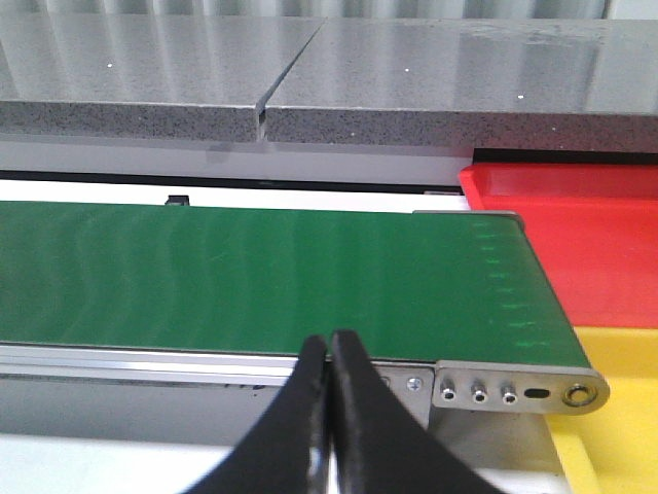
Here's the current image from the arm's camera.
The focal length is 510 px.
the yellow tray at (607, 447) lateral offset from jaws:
right by 15.1 cm
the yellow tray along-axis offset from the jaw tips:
12.6 cm
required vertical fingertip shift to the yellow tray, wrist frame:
down by 13.7 cm
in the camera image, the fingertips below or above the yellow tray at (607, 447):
above
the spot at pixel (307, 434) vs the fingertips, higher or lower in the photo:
lower
